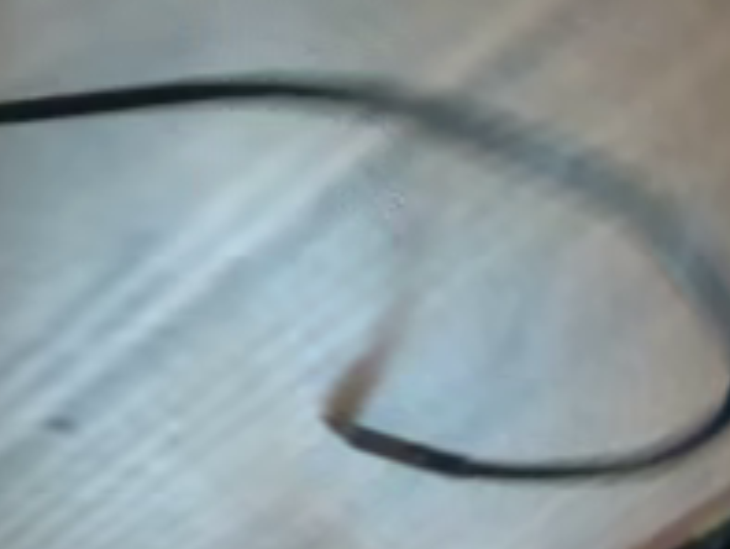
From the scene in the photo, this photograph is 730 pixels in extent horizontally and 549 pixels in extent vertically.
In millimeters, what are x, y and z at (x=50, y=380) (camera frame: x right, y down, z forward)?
(-87, 29, 324)

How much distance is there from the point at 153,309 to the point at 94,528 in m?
0.072

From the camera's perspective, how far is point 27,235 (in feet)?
0.997

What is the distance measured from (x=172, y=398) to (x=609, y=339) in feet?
0.453

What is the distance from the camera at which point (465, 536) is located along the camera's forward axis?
0.402 metres

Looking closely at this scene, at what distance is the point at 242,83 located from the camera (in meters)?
0.308

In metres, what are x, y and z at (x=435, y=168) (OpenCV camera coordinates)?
(0.018, -0.030, 0.340)

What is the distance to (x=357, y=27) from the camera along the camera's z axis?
0.313 meters

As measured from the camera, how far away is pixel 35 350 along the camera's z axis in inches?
12.55

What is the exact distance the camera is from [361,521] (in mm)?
385

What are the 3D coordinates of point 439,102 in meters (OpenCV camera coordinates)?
(0.019, -0.047, 0.331)

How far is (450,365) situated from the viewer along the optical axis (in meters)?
0.371

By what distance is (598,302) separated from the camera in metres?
0.381

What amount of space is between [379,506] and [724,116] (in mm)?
155

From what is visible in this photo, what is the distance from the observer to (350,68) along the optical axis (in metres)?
0.318
